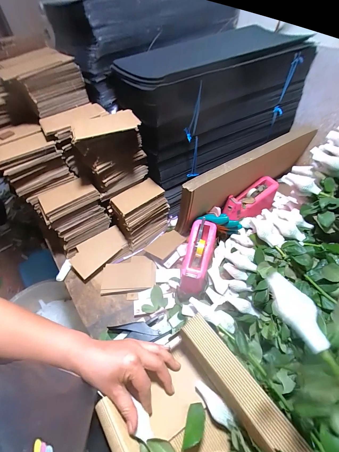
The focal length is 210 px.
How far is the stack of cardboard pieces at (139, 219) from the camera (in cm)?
66.7
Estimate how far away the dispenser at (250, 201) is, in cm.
70.2
